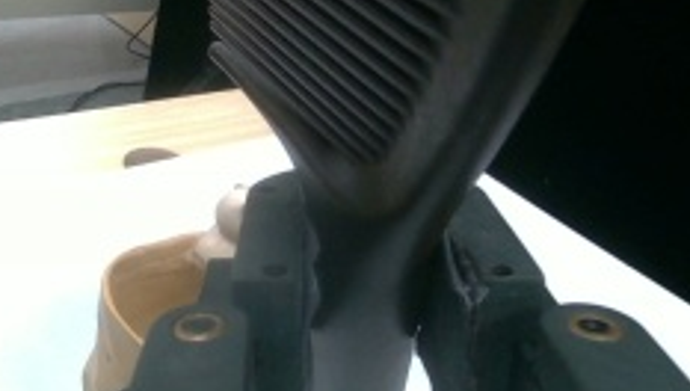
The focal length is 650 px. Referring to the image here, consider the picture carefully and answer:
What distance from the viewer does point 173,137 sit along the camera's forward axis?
0.486 metres

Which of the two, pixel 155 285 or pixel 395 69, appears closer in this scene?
pixel 395 69

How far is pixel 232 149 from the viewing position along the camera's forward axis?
0.465m

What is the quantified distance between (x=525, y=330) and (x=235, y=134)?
463 millimetres

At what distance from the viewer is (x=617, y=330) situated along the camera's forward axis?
0.073m

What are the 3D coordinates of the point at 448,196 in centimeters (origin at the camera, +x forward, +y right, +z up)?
(7.7, 1.2, 0.0)

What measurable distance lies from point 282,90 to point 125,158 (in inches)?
15.14

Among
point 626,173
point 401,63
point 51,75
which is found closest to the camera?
point 401,63

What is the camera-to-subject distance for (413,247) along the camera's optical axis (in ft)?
0.275

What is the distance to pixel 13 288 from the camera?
0.295 m

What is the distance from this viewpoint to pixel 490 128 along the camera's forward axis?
0.220 feet

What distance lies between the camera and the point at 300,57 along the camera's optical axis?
8.1 centimetres

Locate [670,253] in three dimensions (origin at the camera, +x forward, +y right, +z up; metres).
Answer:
(1.072, 0.523, -0.093)

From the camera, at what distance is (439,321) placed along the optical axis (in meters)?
0.088

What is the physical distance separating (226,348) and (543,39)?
0.043 m

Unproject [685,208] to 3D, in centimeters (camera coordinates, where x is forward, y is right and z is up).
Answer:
(104.2, 53.1, -2.0)

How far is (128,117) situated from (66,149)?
0.075 metres

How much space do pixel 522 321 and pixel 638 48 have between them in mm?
1073

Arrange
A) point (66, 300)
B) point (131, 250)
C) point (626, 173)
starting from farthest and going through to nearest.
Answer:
point (626, 173)
point (66, 300)
point (131, 250)

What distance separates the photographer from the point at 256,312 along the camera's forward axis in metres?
0.077

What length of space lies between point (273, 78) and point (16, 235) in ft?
0.951

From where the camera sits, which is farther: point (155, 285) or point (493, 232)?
point (155, 285)

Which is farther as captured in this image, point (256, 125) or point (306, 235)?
point (256, 125)
